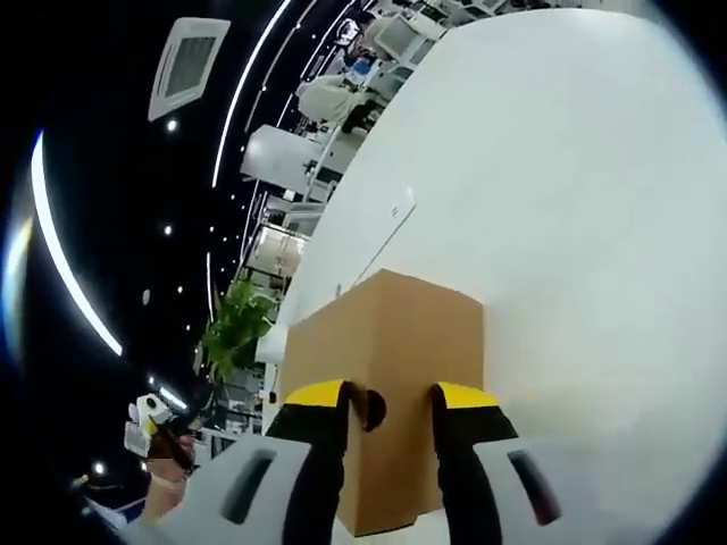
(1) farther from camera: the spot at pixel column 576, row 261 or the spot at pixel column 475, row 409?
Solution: Between the spot at pixel column 576, row 261 and the spot at pixel column 475, row 409, the greater distance from the camera belongs to the spot at pixel column 576, row 261.
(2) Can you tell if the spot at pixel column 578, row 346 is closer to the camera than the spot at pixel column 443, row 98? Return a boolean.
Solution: true
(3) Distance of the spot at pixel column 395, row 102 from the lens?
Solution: The spot at pixel column 395, row 102 has a depth from the camera of 65 cm.
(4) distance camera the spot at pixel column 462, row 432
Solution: Measured from the camera, the spot at pixel column 462, row 432 is 7 cm away.
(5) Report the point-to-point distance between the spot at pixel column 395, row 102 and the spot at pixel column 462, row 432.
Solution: In the real scene, the spot at pixel column 395, row 102 and the spot at pixel column 462, row 432 are separated by 87 cm, point to point.
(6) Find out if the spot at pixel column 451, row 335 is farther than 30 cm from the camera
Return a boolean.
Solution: false
